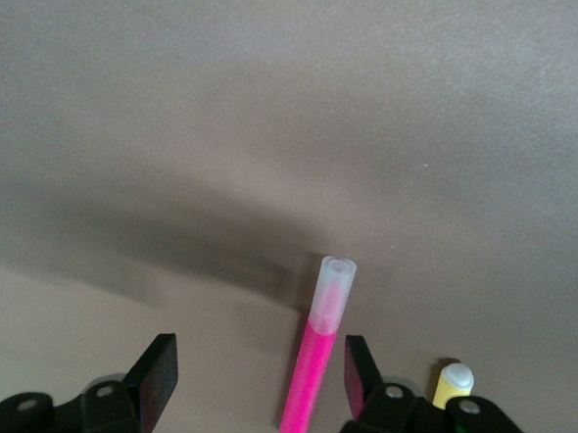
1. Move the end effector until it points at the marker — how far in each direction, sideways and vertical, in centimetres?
right by 2.3 cm, down by 1.7 cm
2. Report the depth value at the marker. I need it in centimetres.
18.9 cm
